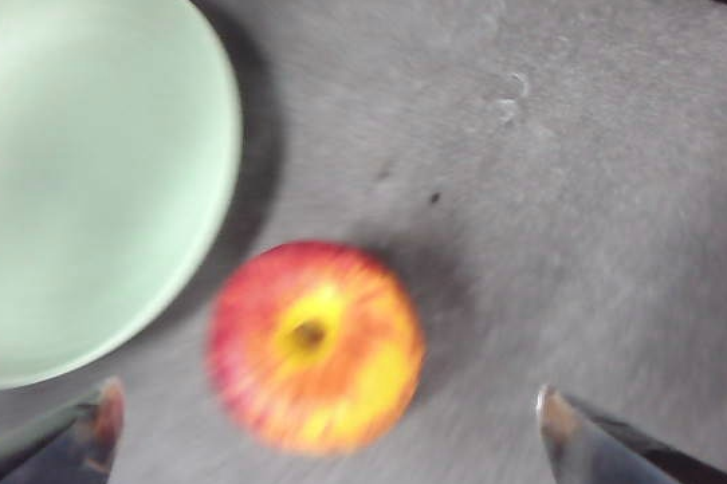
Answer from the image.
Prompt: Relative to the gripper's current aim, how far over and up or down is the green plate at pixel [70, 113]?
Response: Move 128 mm left and 44 mm up to align with the green plate at pixel [70, 113].

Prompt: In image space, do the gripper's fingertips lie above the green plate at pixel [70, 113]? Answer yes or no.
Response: No.

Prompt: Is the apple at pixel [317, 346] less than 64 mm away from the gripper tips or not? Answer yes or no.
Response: Yes.

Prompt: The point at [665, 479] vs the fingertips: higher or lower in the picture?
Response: The point at [665, 479] is lower in the picture.

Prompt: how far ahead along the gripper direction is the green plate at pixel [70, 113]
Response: 189 mm.

